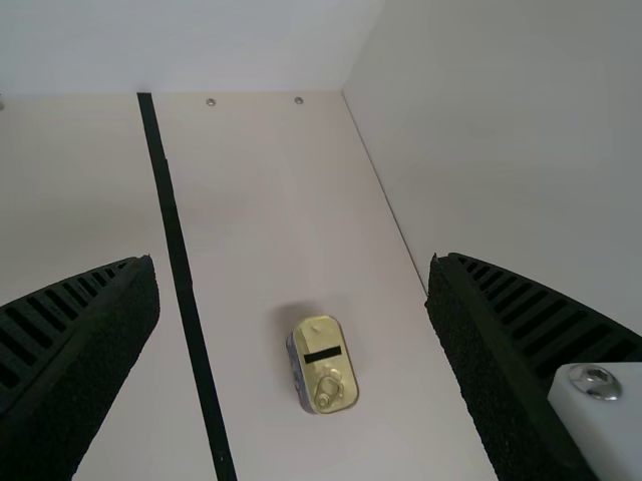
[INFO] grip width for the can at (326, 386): 2.5 inches
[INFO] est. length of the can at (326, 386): 3.9 inches
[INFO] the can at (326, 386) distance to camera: 16.1 inches
